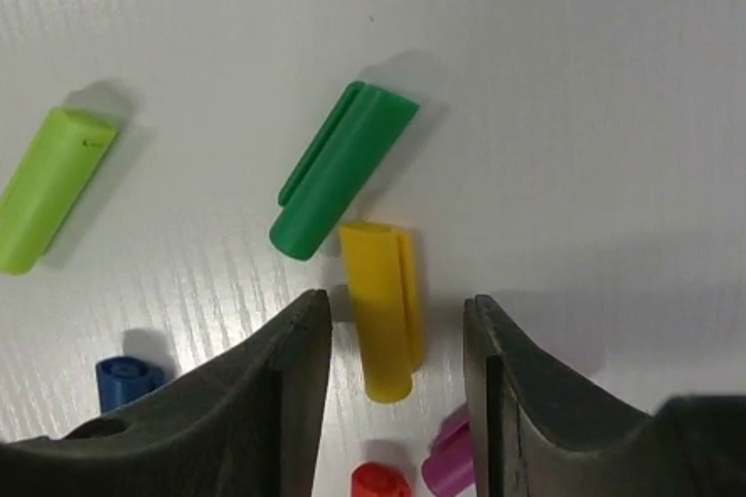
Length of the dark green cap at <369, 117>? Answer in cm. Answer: 4.0
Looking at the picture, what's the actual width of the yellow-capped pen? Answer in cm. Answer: 1.4
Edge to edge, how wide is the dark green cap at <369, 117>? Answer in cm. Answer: 1.4
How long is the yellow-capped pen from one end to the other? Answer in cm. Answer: 4.2
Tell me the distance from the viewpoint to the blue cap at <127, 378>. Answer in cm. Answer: 15.2
